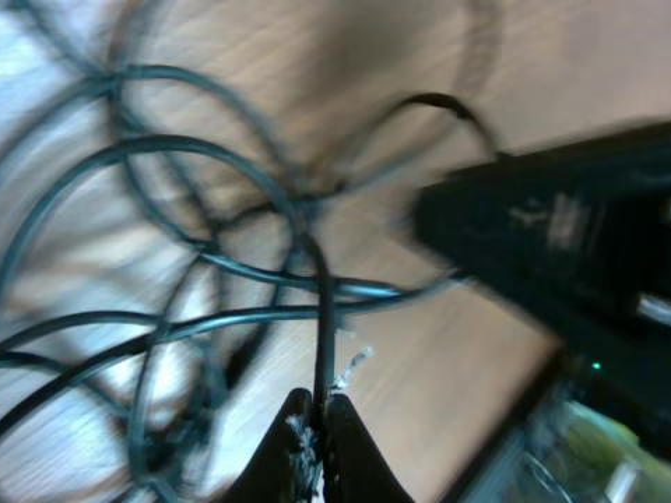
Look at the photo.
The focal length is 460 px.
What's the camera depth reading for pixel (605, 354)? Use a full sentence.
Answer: Pixel (605, 354) sits 10.8 centimeters from the camera.
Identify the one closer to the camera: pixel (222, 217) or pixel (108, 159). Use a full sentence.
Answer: Of pixel (222, 217) and pixel (108, 159), the one in front from the camera's view is pixel (108, 159).
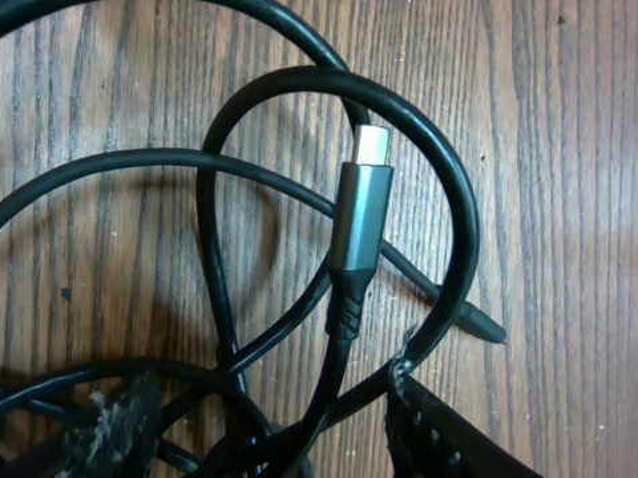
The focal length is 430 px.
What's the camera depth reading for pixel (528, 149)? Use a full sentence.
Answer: Pixel (528, 149) sits 17.2 centimeters from the camera.
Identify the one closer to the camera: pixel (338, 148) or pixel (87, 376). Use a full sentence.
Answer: Of pixel (338, 148) and pixel (87, 376), the one in front from the camera's view is pixel (87, 376).
